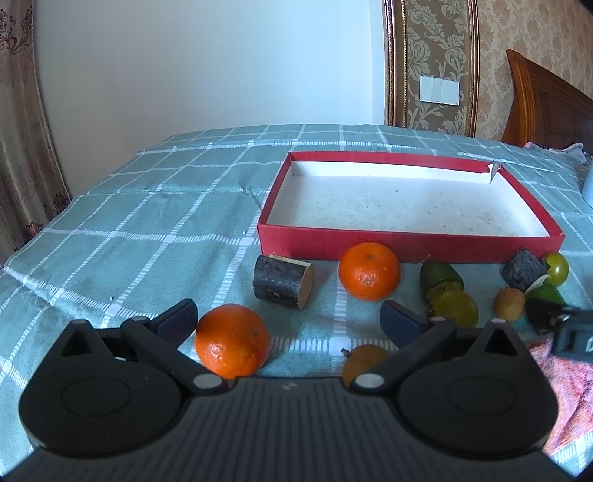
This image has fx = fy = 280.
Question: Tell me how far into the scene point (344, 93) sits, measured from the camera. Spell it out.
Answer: thirty-two inches

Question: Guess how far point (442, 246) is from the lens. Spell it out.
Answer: eight inches

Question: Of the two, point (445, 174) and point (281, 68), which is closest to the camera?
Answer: point (445, 174)

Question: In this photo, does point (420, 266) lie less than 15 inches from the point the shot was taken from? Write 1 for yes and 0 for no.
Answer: 1

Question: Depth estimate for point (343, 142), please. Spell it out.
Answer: nineteen inches

